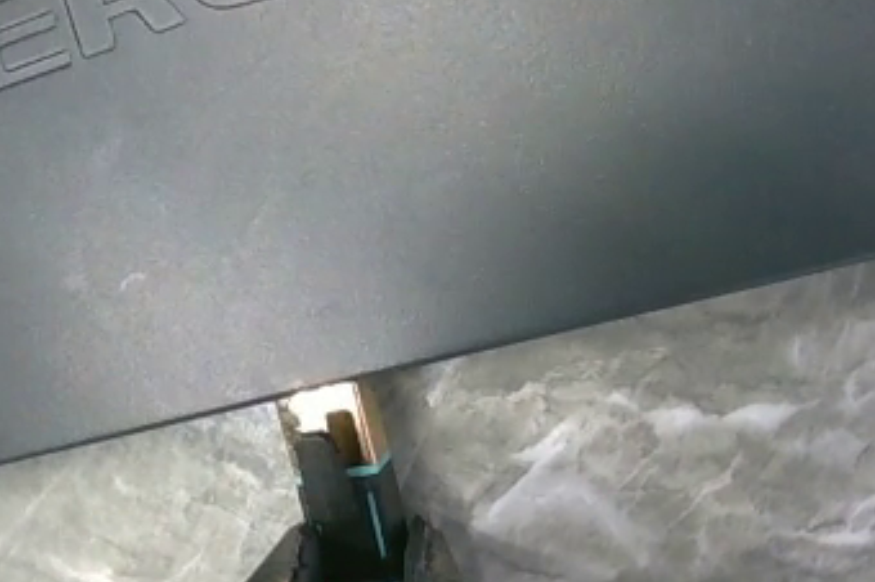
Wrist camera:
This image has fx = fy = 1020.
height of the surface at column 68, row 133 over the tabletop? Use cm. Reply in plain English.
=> Relative to the tabletop, the height of the surface at column 68, row 133 is 2.5cm.
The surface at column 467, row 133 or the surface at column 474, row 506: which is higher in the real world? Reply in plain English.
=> Of the surface at column 467, row 133 and the surface at column 474, row 506, the surface at column 467, row 133 is higher.
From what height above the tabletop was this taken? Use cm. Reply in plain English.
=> The camera is 13.9cm above the tabletop.
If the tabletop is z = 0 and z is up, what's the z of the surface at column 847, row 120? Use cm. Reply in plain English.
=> The surface at column 847, row 120 is 2.2cm above the tabletop.
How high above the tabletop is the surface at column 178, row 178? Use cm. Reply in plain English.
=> Measured up from the tabletop, the surface at column 178, row 178 is at 2.5cm.
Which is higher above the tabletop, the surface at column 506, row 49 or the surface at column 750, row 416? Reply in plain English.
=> The one that's higher is the surface at column 506, row 49.
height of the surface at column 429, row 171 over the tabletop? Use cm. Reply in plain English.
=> Relative to the tabletop, the height of the surface at column 429, row 171 is 2.4cm.
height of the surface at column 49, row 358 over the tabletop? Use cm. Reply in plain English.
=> Relative to the tabletop, the height of the surface at column 49, row 358 is 2.5cm.
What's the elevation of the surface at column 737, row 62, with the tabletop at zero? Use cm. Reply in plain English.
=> Relative to the tabletop, the height of the surface at column 737, row 62 is 2.2cm.
